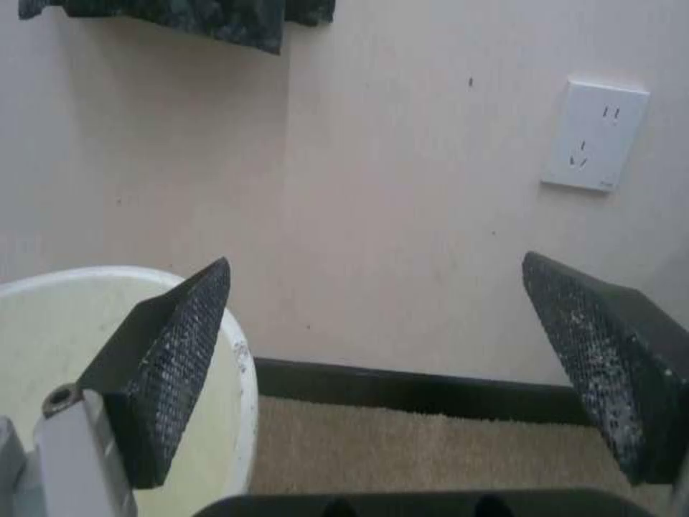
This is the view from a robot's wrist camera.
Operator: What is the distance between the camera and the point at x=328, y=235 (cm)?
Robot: 46.4 cm
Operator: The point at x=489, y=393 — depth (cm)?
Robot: 54.4 cm
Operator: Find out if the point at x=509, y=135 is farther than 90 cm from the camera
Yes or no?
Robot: No
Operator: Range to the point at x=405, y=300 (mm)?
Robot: 492 mm
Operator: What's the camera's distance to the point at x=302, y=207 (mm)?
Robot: 455 mm
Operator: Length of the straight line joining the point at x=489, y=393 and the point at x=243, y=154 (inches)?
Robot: 17.6 in
